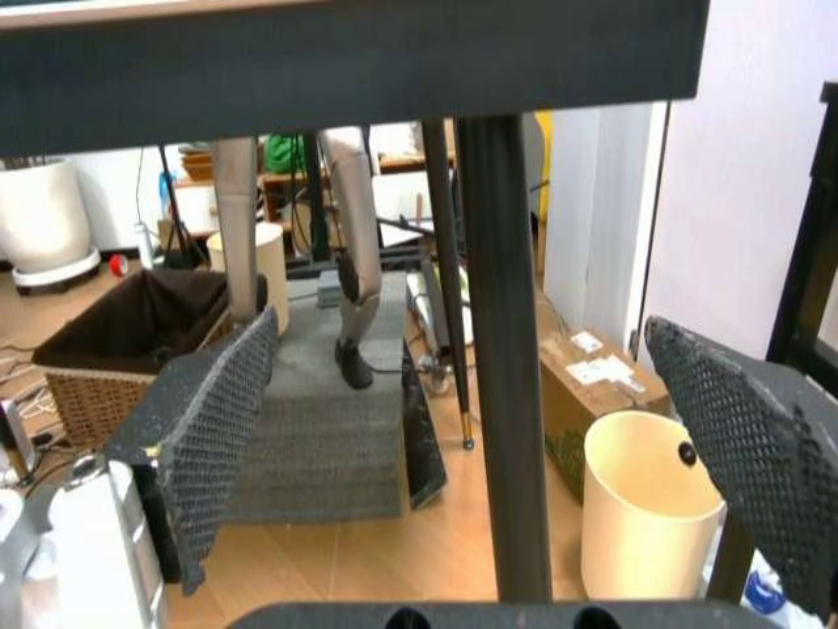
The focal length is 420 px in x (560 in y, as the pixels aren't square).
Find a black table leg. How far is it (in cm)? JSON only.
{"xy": [490, 150], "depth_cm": 26.2}
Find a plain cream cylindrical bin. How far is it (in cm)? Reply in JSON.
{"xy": [656, 557], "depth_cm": 65.9}
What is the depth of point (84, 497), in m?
0.062
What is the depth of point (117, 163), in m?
2.381
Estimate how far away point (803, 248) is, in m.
0.500
